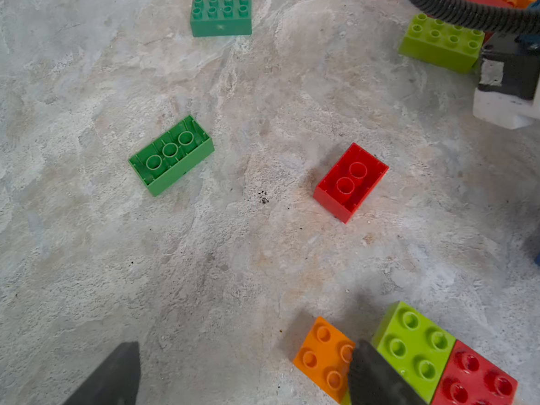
(1) Using the wrist camera's axes, express the position of the dark green brick at (221,15) relative to the green brick likewise inverted at (170,155) as left/right, up/down and forward/back distances.
Solution: Right: 3.8 centimetres; up: 13.6 centimetres; forward: 5.6 centimetres
(2) For the lime-green brick at (414,345) and the red brick at (478,393), which is closer to the gripper's fingertips?
Solution: The lime-green brick
(3) is the small orange brick at (324,357) within 30 centimetres of the gripper fingertips, measured straight-line? True or false?
Solution: True
